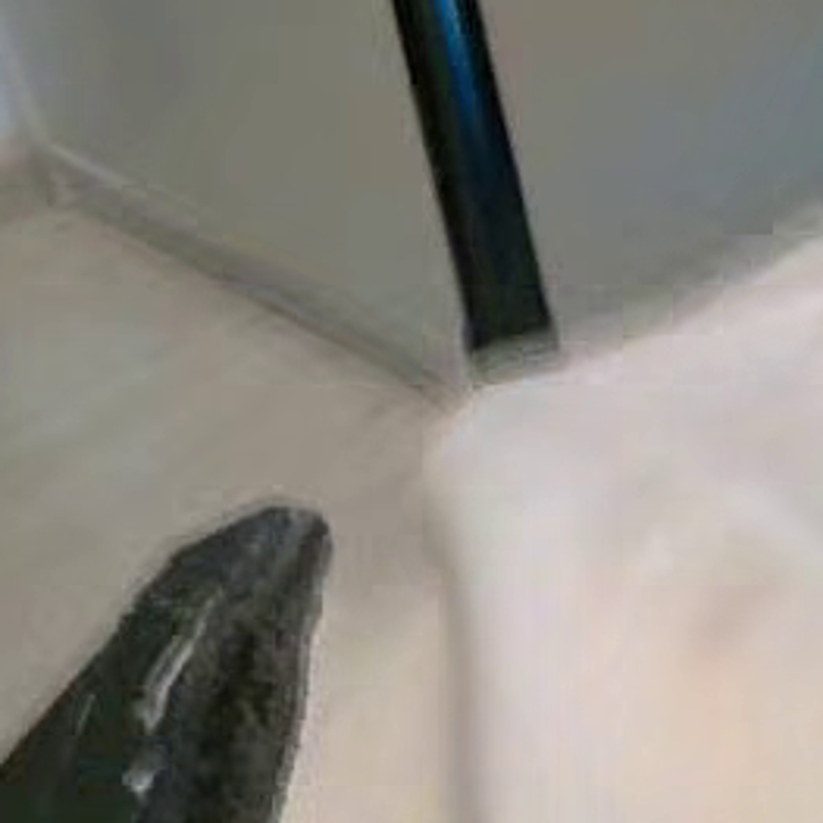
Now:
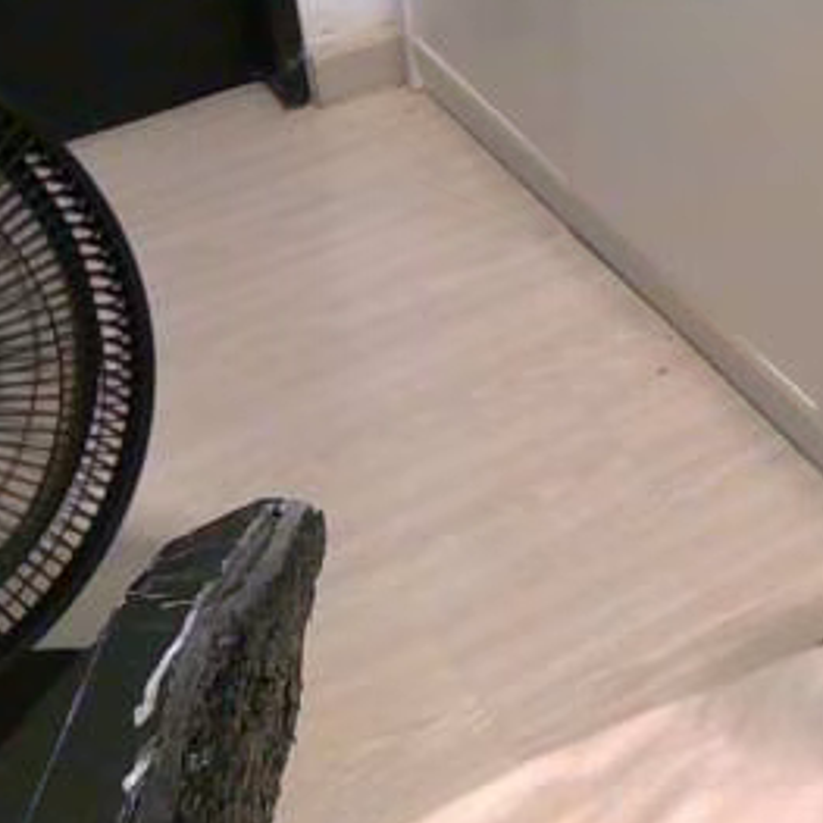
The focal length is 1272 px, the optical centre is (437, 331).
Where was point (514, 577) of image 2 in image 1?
hidden
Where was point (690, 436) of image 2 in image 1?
[417, 466]
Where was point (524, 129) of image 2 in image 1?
[178, 203]
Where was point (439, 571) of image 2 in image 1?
hidden
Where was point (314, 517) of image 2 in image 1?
on the gripper
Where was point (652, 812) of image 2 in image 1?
hidden
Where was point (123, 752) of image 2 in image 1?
on the gripper
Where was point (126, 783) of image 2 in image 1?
on the gripper
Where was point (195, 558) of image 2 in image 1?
on the gripper
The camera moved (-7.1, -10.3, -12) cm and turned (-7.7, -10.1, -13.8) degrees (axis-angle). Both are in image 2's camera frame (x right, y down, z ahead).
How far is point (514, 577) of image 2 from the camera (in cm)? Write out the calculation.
In image 1: hidden, so can't triangulate
Estimated depth ≈ 101.6 cm
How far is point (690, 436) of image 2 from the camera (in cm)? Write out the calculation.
In image 1: (417, 466)
Lens distortion: small
Without the rotation = (417, 466) rotated by (7.7, 10.1, 13.8) degrees = (629, 315)
Disparity in y = 315 − 436 = -121 px
Pixels from centre = 315 − 331 = -16 px
Depth = (focal length × move down − pixels from centre × move ahead) ÷ disparity = (1272 × (-10.3) − (-16) × (-12)) ÷ (-121) = (-13101.6 − 192) ÷ (-121) = -13293.6 ÷ (-121) = 109.9 cm
